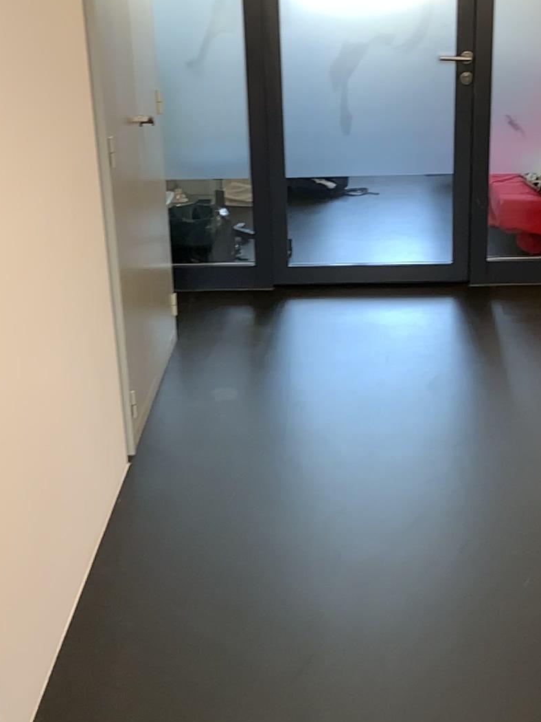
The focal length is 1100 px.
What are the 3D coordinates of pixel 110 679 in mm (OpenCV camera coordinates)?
(-348, 691, 2481)

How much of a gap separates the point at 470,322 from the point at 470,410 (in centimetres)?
84

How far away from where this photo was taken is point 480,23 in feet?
14.8

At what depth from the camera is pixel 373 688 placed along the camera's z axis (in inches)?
94.8

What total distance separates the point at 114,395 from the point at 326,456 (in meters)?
0.67

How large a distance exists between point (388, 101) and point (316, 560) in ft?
8.14

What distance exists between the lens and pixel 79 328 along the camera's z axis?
287cm

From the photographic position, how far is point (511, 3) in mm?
4488

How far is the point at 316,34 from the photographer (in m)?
4.61

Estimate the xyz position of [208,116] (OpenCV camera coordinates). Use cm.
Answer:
(-27, -106, 475)

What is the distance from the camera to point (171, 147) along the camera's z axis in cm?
477

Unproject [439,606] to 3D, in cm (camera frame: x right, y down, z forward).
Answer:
(41, 59, 267)

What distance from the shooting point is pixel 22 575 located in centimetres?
235

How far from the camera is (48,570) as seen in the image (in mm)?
2549

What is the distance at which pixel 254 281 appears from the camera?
15.8 feet
